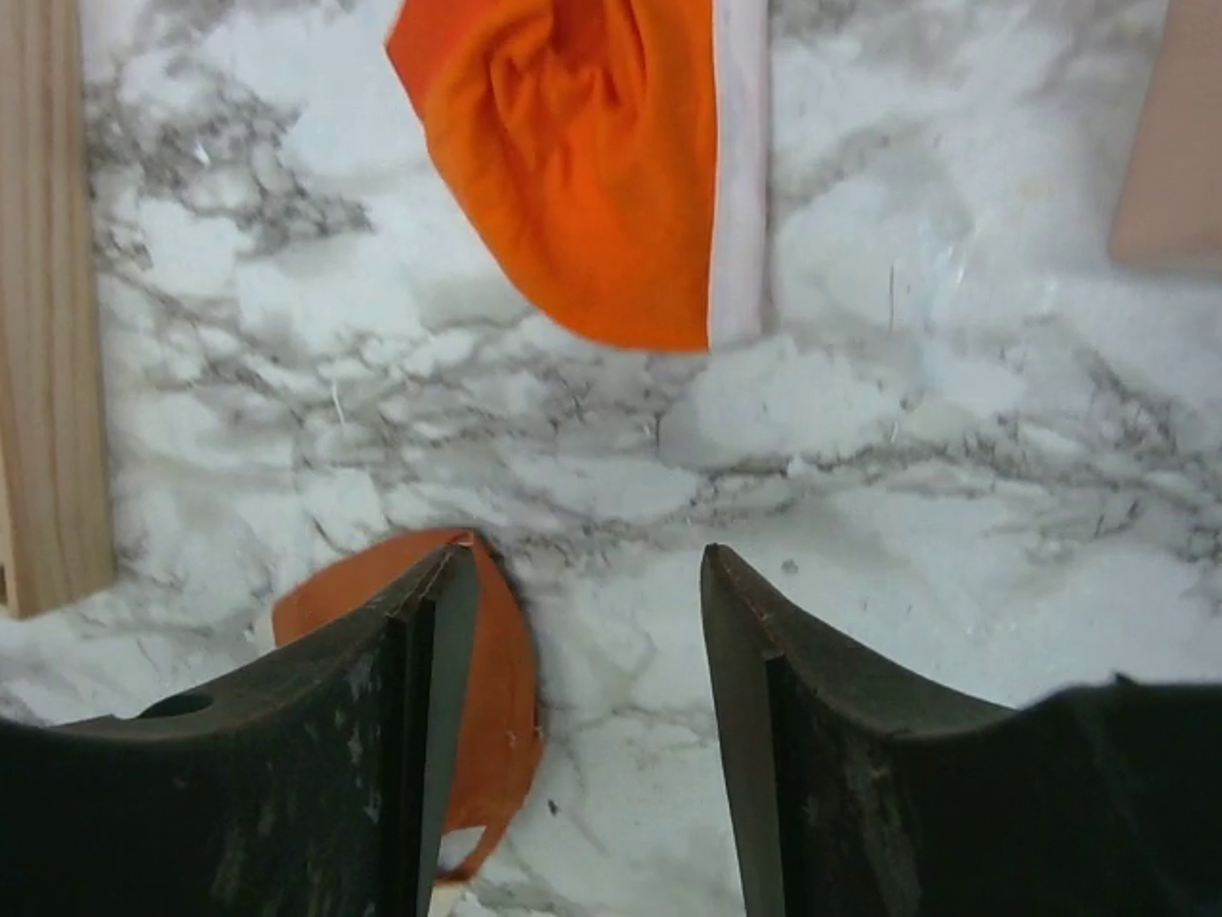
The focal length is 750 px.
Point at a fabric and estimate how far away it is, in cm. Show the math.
Location: (596, 128)
Edges: (443, 175), (764, 175)
Span in pixels = 764 - 443 = 321 px
Real span ≈ 10.9 cm
Depth = focal length * real span / span in pixels = 750 * 10.9 / 321 = 25.5 cm
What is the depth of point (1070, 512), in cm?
24.0
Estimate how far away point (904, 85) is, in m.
0.230
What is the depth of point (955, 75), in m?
0.225
